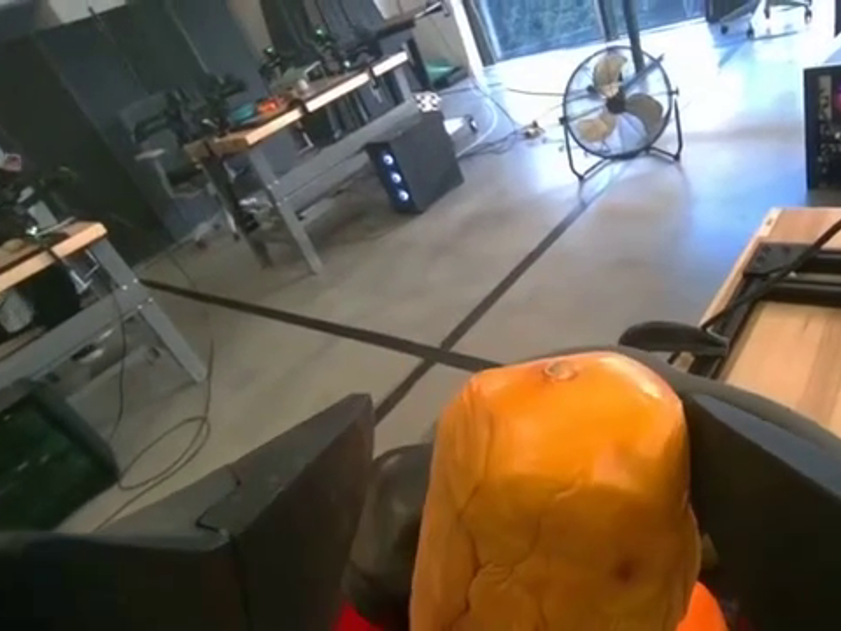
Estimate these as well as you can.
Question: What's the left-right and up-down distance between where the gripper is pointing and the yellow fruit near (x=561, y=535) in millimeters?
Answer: right: 2 and down: 8

